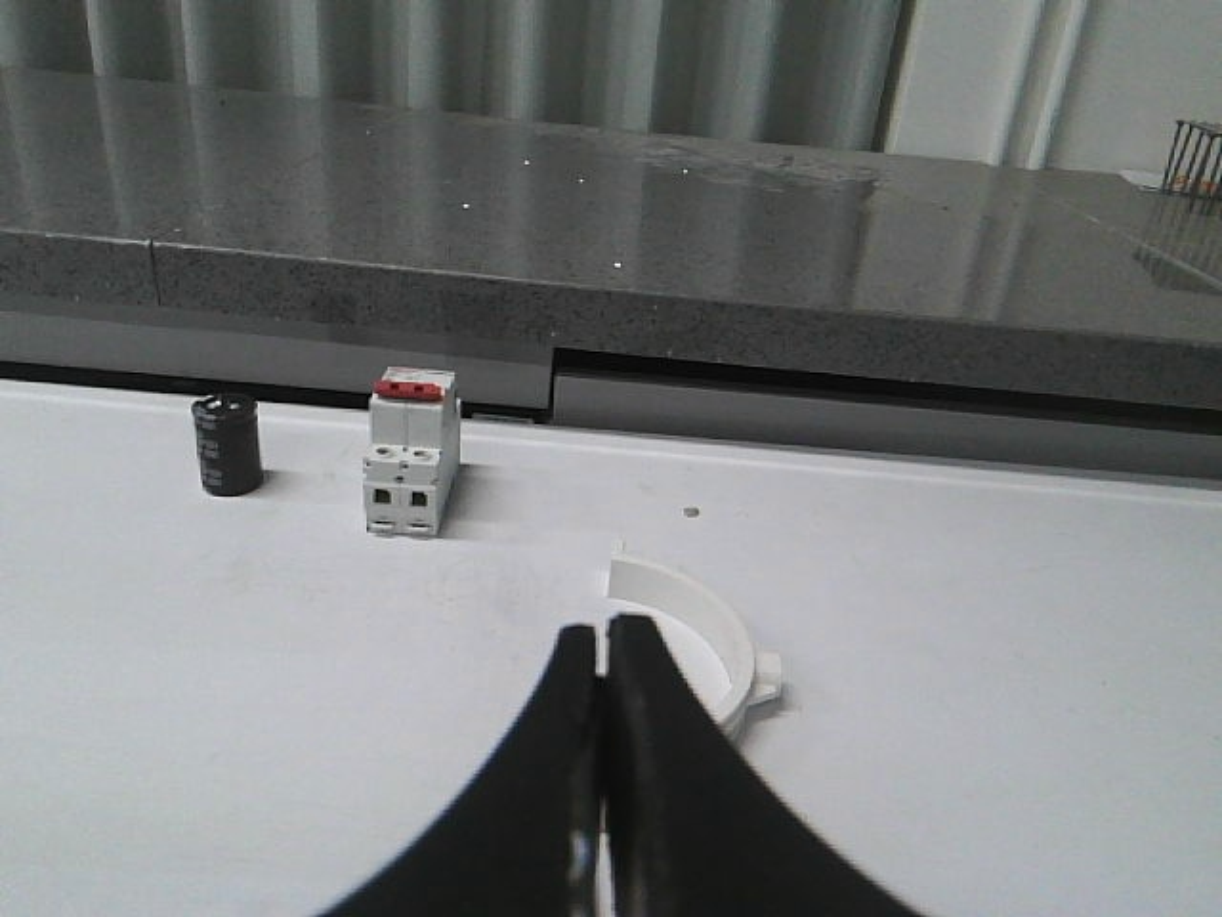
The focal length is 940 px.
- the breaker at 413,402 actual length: 8.2 cm
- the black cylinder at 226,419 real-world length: 5.3 cm
